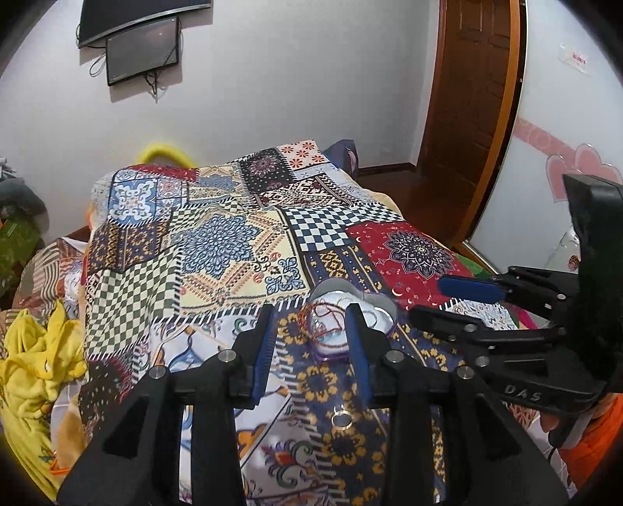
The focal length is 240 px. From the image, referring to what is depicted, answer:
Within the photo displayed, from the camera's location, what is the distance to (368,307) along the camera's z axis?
0.852 feet

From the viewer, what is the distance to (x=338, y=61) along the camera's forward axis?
46.01 inches

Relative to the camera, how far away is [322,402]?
0.20m

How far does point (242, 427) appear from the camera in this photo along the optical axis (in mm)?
156

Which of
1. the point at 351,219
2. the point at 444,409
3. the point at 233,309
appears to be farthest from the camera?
the point at 351,219

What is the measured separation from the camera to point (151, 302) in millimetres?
254

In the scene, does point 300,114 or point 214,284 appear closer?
point 214,284

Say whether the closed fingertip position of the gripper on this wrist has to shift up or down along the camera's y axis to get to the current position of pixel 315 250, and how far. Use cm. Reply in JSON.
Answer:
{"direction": "up", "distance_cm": 3.5}

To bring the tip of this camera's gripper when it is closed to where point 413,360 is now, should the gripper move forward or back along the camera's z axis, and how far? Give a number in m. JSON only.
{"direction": "back", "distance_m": 0.057}

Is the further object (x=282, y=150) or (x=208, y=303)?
(x=282, y=150)

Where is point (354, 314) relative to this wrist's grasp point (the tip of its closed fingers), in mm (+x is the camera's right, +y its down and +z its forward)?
(20, -5, -23)

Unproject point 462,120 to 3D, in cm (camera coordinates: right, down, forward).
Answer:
(115.7, -100.4, 137.1)

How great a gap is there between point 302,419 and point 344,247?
24.8cm

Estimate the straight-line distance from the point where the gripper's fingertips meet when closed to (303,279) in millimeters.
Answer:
186

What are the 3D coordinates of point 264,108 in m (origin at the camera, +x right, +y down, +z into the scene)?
(-0.276, -0.827, 1.194)

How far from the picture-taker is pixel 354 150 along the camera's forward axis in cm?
138.9

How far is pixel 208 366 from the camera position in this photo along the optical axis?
6.9 cm

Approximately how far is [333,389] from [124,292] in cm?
37.6

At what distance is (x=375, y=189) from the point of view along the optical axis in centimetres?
175.5

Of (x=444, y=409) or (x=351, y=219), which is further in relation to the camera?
(x=351, y=219)

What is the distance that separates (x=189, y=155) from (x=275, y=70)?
69.0 cm

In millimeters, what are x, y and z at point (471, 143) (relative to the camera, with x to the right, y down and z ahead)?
(1209, -814, 1389)

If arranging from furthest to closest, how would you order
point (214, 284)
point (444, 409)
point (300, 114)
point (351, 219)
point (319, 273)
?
point (300, 114), point (351, 219), point (319, 273), point (214, 284), point (444, 409)

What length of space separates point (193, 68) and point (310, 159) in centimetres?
90.1

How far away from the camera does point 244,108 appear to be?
1140 mm

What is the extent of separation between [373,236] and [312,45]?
4.479ft

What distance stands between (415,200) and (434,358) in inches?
67.75
